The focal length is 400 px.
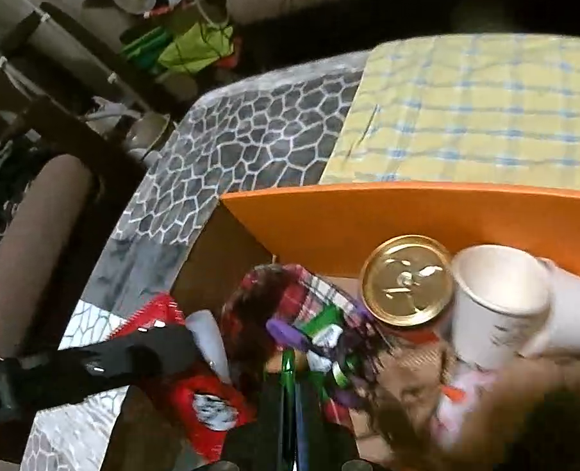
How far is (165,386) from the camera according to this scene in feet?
0.458

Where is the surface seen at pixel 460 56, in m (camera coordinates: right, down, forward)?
(0.169, -0.186, 0.345)

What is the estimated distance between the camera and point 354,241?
0.758 feet

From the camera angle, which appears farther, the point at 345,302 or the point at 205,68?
the point at 205,68

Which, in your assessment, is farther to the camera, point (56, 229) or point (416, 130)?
point (56, 229)

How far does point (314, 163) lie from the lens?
0.370 m

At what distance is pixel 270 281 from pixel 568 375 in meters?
0.187

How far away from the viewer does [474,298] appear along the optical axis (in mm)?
152

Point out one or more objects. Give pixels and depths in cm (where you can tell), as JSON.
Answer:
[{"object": "plaid pouch", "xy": [288, 289], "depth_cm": 26.5}, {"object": "stone-pattern tabletop", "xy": [250, 136], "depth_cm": 45.6}, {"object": "packet", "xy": [211, 405], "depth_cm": 14.1}, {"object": "gold-lidded can", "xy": [407, 280], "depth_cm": 18.8}, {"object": "thin green pen", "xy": [286, 373]}, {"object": "yellow checked cloth", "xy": [545, 104], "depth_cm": 26.7}]

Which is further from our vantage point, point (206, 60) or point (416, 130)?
point (206, 60)

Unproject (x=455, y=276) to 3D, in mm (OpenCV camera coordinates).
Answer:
(73, 16, 163)

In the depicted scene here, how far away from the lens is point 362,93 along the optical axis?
387mm

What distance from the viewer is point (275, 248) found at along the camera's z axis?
27.5cm

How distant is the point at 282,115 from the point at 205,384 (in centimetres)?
36.0

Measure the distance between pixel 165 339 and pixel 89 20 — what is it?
1960mm

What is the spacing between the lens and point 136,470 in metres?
0.197

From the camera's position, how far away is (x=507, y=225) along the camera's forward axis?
0.164 metres

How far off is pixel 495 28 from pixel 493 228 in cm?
79.4
